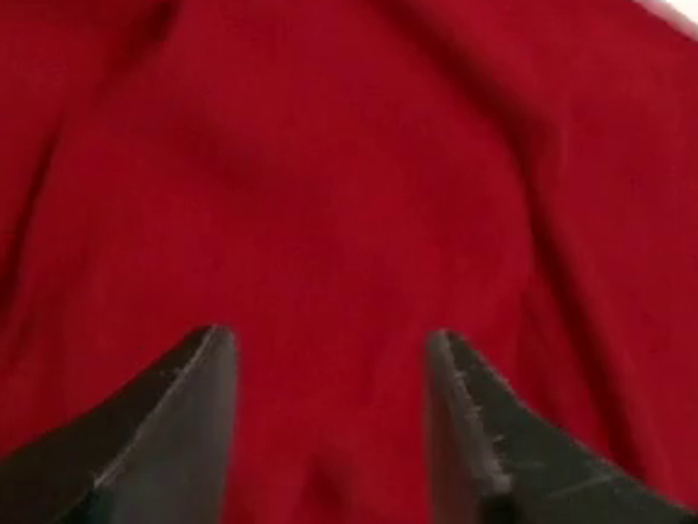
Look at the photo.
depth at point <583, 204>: 42 cm
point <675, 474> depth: 46 cm
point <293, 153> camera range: 33 cm
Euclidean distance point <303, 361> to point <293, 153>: 7 cm
